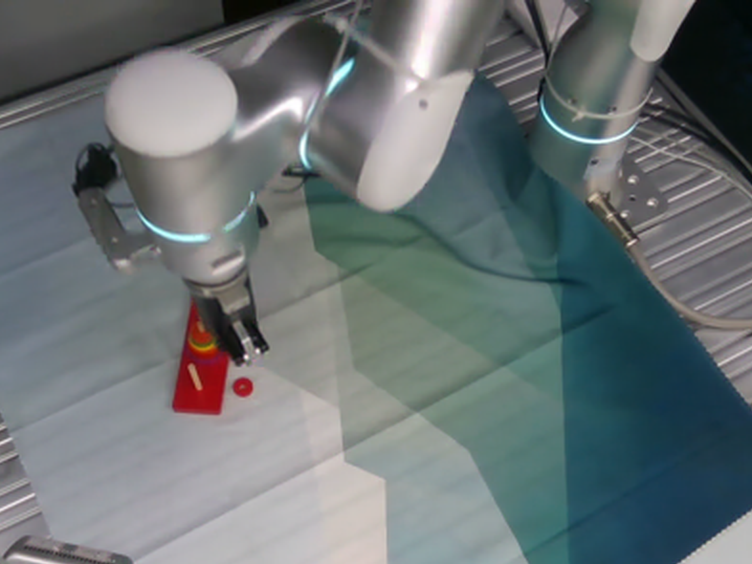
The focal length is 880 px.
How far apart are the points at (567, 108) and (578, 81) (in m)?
0.04
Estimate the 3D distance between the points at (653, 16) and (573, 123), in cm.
18.9
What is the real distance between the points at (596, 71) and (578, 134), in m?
0.10
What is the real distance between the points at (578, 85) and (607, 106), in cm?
4.4
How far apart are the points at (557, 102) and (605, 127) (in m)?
0.07
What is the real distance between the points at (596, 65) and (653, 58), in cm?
6.4
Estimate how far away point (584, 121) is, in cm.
106.0
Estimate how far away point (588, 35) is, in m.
0.97
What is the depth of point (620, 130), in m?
1.08
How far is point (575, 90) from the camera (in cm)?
103.1
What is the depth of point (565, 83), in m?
1.03
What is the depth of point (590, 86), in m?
1.01
